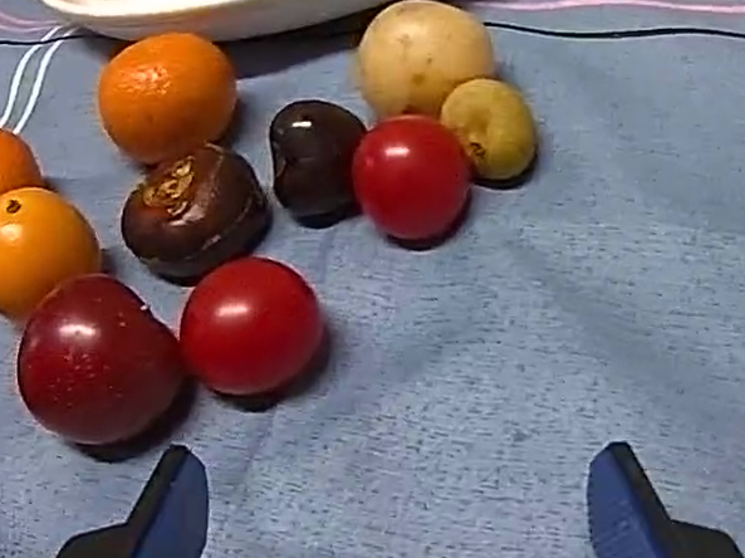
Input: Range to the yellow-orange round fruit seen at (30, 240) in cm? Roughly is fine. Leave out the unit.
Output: 18
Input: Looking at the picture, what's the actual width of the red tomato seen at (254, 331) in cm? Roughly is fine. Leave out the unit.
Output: 3
